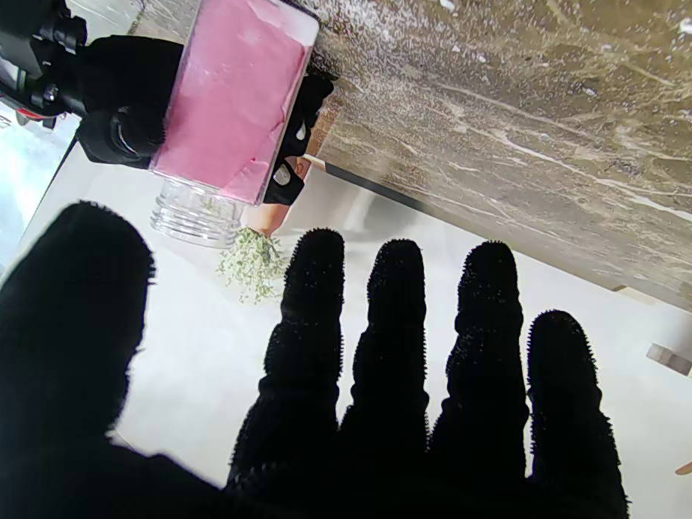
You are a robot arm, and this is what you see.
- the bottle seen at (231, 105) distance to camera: 212 millimetres
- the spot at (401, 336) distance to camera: 118 millimetres
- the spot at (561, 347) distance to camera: 112 millimetres
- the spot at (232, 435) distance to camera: 692 millimetres
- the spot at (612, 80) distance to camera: 152 millimetres
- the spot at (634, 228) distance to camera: 269 millimetres
